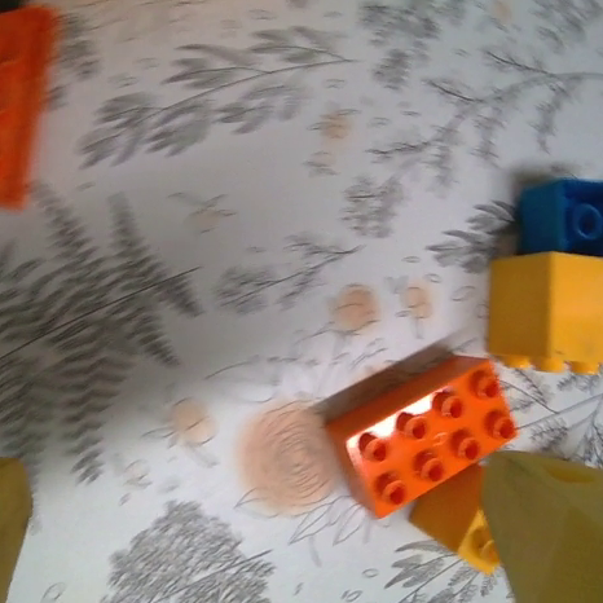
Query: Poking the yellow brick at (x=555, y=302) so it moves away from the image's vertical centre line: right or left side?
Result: Left
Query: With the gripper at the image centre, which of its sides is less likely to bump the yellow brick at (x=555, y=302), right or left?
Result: Left
